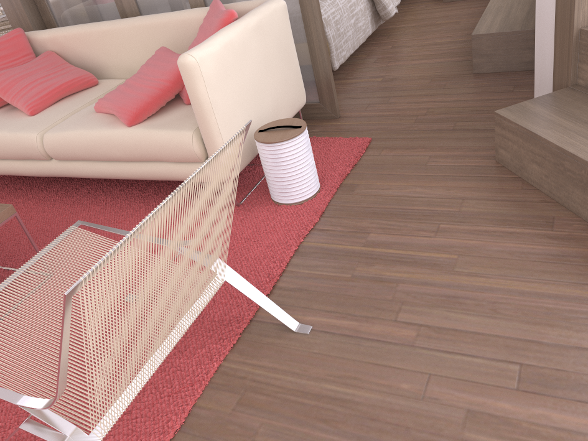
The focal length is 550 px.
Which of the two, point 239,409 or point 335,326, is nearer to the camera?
point 239,409

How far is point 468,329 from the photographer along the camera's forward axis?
1.67 metres

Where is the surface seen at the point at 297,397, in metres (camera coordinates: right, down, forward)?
(0.01, 0.52, 1.61)

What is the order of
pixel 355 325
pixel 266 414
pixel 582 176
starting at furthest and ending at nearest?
pixel 582 176 > pixel 355 325 > pixel 266 414

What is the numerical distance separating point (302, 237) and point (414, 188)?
557 mm

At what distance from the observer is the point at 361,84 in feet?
12.0

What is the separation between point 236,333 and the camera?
6.14 feet

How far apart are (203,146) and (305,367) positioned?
1.16m

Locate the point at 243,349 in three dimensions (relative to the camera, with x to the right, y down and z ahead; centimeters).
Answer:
(-17, 43, 182)

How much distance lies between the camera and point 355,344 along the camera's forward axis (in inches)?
67.9

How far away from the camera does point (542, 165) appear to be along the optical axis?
6.97ft

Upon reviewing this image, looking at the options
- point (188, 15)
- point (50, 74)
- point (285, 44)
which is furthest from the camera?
point (50, 74)

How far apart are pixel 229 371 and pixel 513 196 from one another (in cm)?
131

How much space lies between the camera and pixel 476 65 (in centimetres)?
334

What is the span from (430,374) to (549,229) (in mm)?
793

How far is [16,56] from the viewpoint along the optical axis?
347cm

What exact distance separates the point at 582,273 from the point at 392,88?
200cm

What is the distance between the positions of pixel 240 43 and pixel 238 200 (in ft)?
2.35

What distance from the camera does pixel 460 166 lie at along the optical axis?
2.49 metres

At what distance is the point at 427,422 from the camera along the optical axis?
1.44 m

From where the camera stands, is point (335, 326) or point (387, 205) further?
point (387, 205)

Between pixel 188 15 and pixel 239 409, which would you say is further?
pixel 188 15

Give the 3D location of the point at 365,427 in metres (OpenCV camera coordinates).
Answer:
(0.19, 0.55, 1.47)
